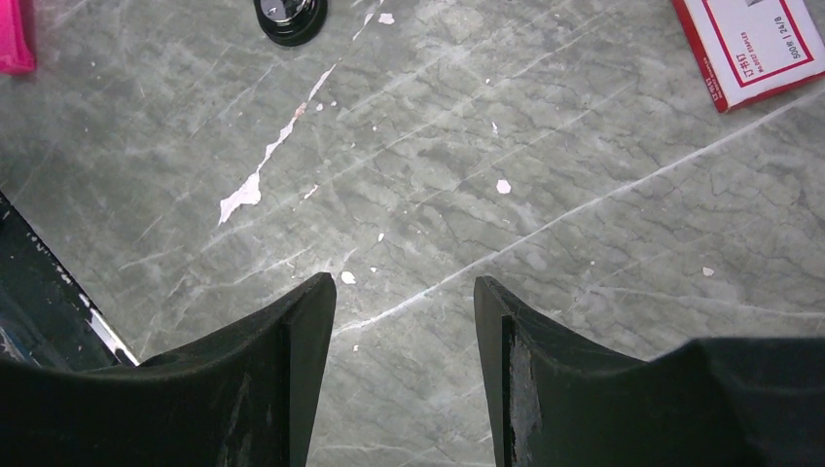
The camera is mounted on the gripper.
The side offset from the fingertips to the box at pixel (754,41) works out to 14.4 cm right.
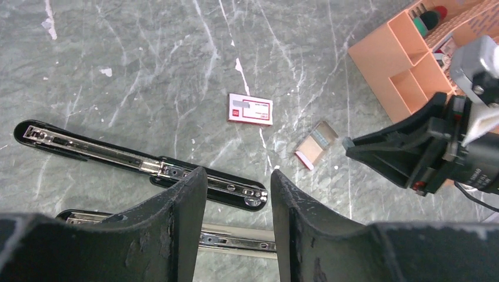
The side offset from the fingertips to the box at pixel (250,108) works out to 0.6 cm right.
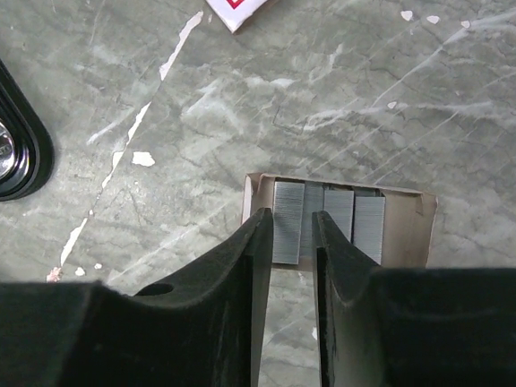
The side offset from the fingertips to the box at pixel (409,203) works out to 5.0 cm right.
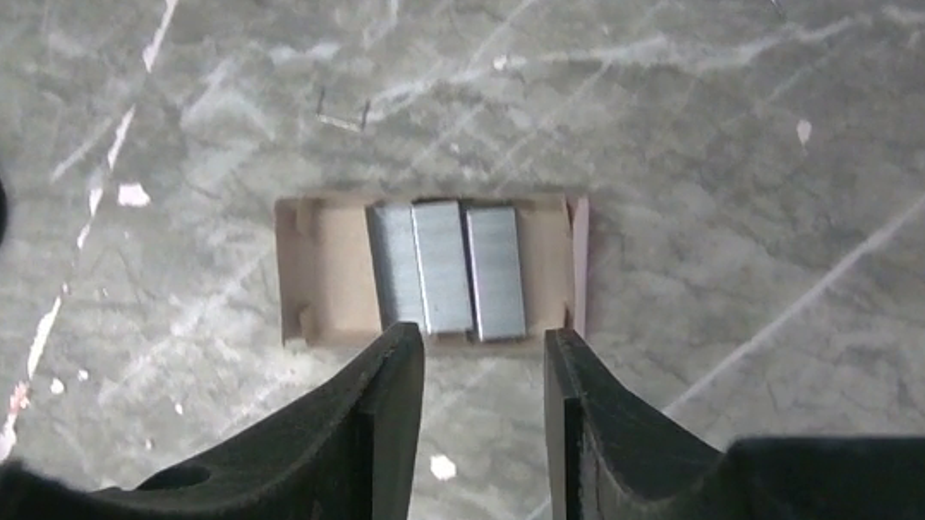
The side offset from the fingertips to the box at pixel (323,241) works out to 4.5 cm left.
